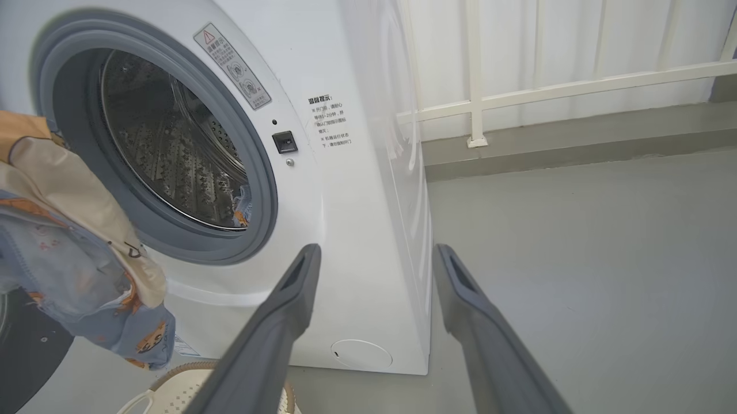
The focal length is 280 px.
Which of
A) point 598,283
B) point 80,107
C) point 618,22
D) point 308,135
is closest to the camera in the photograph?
point 308,135

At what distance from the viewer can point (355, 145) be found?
0.253 m

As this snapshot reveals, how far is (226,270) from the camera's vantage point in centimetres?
43.0

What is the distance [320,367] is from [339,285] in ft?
0.817

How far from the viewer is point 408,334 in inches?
15.76

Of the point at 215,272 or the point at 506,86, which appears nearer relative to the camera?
the point at 215,272

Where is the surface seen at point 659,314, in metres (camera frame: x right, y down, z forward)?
(0.505, 0.187, 0.468)

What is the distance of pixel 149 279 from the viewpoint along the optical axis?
0.281 metres

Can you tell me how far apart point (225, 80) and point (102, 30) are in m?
0.132

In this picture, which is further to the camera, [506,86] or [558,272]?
[506,86]

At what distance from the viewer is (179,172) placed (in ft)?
1.979

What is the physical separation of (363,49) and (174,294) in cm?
48.3

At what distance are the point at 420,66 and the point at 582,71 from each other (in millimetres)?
495

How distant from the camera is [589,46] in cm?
80.0

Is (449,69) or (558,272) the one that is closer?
(558,272)

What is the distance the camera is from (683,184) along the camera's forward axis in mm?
704

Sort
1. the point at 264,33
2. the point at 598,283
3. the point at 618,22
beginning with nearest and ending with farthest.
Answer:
the point at 264,33 → the point at 598,283 → the point at 618,22

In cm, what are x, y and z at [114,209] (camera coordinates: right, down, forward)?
(-25.1, 0.2, 26.9)

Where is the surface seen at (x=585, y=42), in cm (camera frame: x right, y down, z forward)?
(63.1, -48.1, 79.5)

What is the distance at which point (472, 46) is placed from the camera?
0.820 metres

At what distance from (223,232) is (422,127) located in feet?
2.627

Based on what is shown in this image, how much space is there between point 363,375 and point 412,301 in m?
0.241

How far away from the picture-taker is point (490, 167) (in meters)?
0.951
